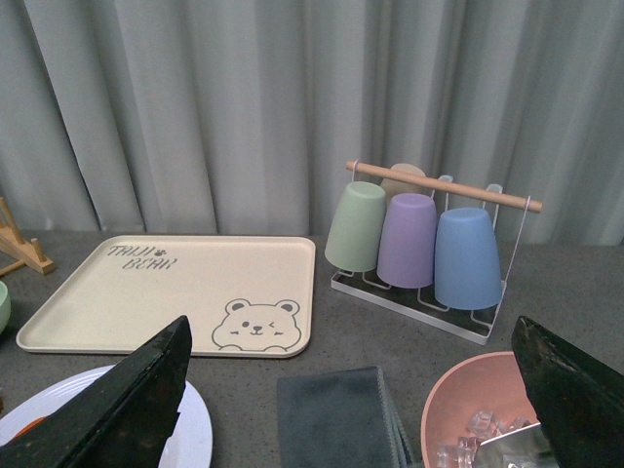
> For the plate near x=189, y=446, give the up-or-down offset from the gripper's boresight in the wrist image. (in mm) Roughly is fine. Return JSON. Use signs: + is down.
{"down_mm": 269}
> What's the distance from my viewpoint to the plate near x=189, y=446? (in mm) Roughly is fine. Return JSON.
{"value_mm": 350}
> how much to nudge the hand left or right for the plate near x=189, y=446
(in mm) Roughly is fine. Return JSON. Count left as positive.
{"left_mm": 120}
